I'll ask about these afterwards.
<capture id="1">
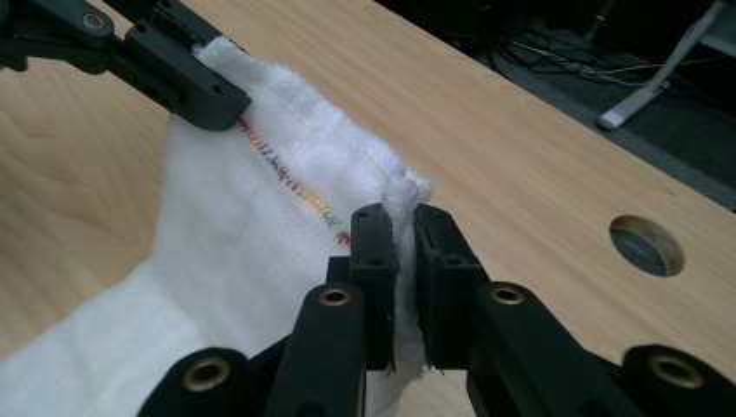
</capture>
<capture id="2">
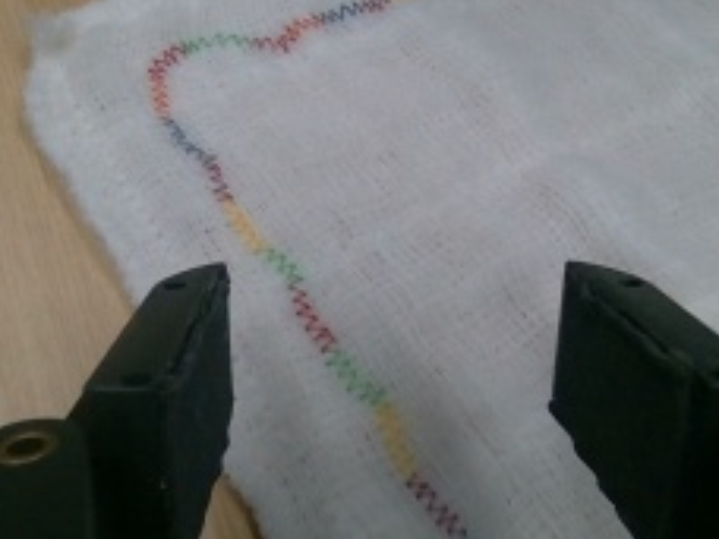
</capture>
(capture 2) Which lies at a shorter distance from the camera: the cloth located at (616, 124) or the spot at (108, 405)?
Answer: Pretty sure it's the spot at (108, 405).
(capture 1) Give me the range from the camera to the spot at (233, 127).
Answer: I'd say 12.7 cm.
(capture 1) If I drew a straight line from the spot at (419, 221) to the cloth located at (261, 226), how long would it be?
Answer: It comes to 5.7 cm.
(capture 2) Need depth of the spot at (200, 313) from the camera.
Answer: Looks like 8.3 cm.
